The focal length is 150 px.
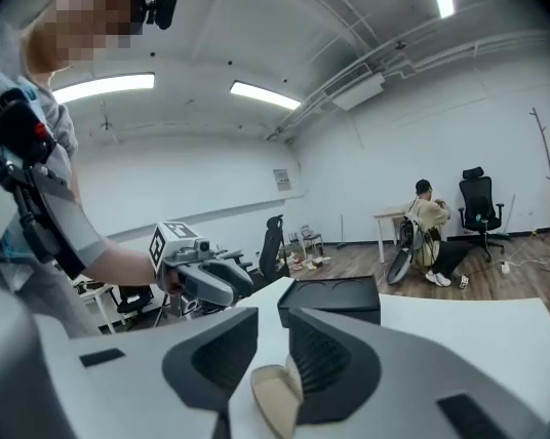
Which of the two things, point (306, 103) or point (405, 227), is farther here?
point (306, 103)

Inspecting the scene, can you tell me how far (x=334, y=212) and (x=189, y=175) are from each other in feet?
10.368

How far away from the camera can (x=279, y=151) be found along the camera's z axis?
12.622ft

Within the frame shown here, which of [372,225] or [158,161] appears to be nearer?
[158,161]

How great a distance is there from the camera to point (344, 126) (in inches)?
115.37

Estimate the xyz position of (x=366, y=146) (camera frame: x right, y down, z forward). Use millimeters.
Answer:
(1803, -1461, 2697)

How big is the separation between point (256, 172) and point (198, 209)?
4.906 feet

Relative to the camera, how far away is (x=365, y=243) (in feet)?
10.186

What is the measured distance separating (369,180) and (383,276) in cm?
193.4

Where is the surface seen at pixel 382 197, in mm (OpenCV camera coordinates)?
(2075, -451, 2693)

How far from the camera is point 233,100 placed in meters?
2.263

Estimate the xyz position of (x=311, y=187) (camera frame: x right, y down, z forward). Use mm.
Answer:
(931, -831, 3911)

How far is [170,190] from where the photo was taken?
2304mm

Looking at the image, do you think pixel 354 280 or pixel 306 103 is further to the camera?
pixel 306 103

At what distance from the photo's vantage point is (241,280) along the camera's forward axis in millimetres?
208

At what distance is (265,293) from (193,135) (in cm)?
314.6

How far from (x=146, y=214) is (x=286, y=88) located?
3209 mm

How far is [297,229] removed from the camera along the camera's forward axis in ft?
13.058

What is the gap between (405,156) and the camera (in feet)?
7.207

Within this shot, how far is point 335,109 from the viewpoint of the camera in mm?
2912

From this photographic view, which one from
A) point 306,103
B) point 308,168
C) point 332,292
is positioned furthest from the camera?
point 308,168

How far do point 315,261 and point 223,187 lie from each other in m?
2.251

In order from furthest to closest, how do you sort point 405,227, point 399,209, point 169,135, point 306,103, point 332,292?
point 306,103
point 169,135
point 399,209
point 405,227
point 332,292
